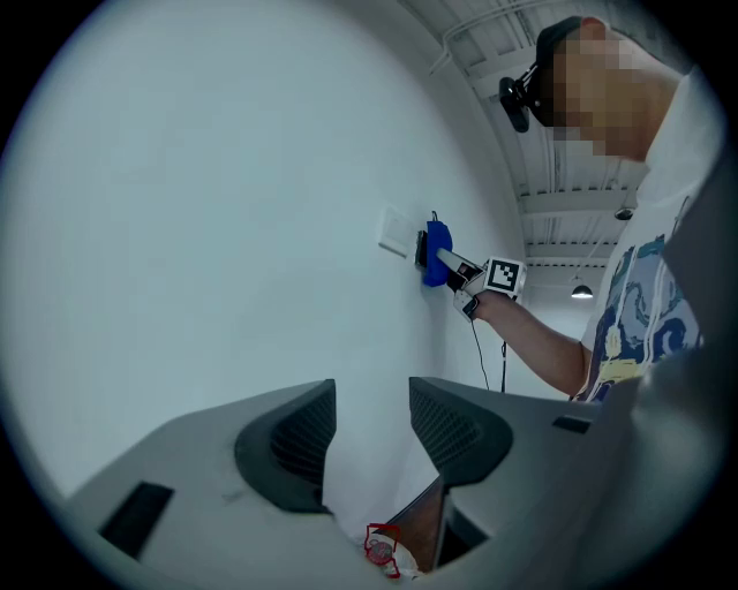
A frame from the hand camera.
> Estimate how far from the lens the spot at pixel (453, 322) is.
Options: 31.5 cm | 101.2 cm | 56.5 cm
56.5 cm
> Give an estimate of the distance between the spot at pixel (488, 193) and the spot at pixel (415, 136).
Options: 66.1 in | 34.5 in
34.5 in
